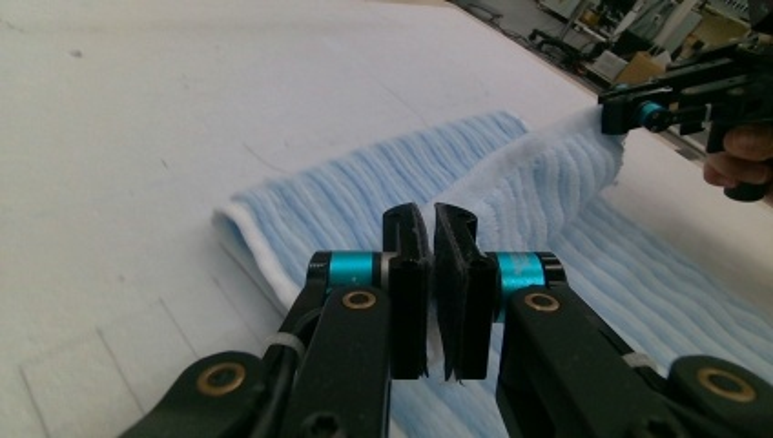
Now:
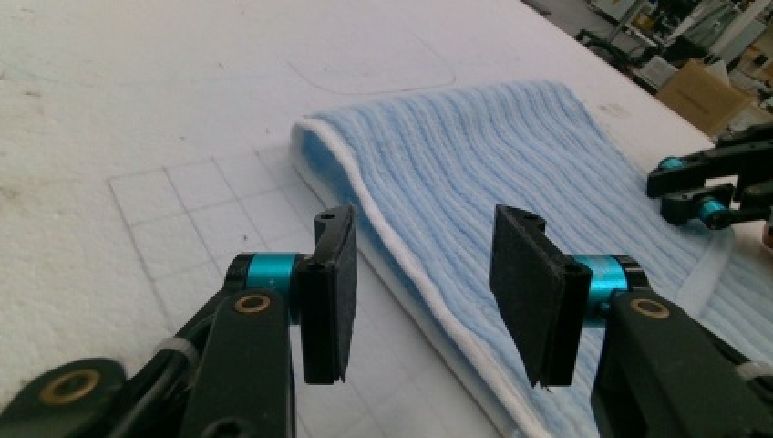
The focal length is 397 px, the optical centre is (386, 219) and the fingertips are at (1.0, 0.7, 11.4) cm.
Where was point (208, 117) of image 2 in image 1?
[153, 240]
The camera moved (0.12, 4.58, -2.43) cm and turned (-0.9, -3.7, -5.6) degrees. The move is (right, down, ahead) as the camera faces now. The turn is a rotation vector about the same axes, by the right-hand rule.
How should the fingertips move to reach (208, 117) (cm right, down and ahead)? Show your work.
Match in image 1: (153, 240)
Lens distortion: small
Without the rotation = (153, 240) rotated by (0.9, 3.7, 5.6) degrees = (186, 212)
Disparity in y = 212 − 117 = 95 px
Pixels from centre = 212 − 219 = -7 px
Depth = (focal length × move down − pixels from centre × move ahead) / disparity = (397 × 4.58 − (-7) × (-2.43)) / 95 = (1818.26 − 17.01) / 95 = 1801.25 / 95 = 19.0 cm
Right of the camera = (x − centre x) × depth / focal length = (208 − 386) × 19.0 / 397 = -8.5 cm
Down from the camera = (y − centre y) × depth / focal length = (117 − 219) × 19.0 / 397 = -4.9 cm
From the fingertips = (right, down, depth) − fingertips = (-8.5, -4.9, 19.0) − (1.0, 0.7, 11.4) = (-9.5, -5.6, 7.6) cm
Would closing now pinch that exact spot? no
